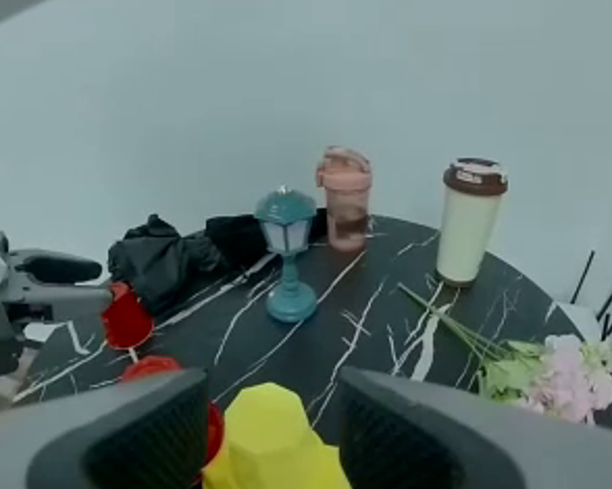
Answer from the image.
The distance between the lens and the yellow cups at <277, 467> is 6.4 inches.
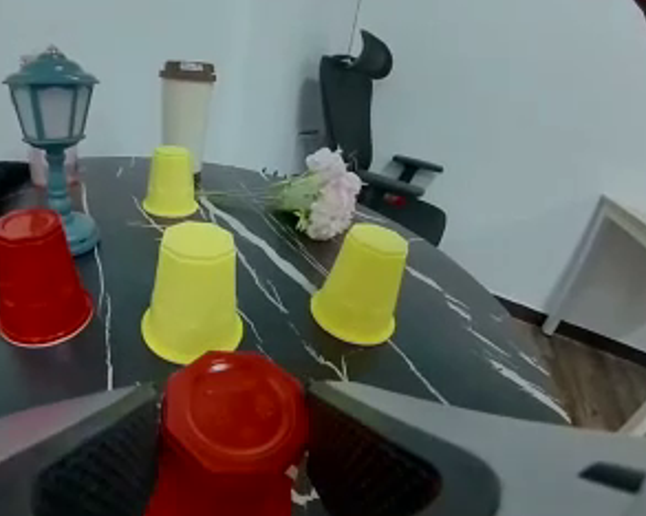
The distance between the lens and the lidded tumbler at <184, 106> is 16.9 inches.
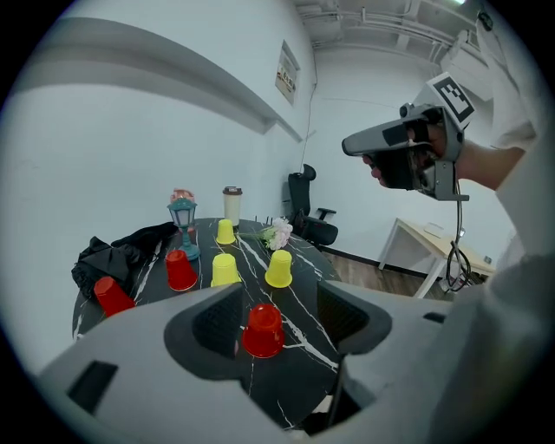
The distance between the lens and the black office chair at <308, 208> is 65.7 inches.
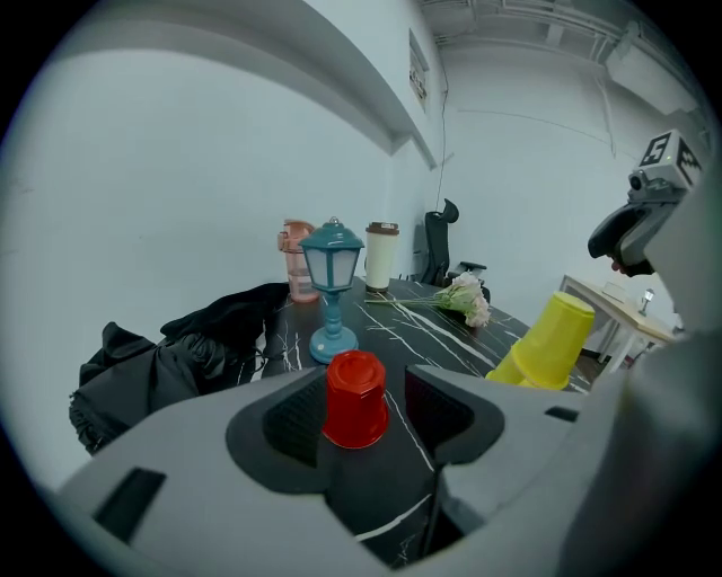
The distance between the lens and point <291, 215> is 18.9 inches.
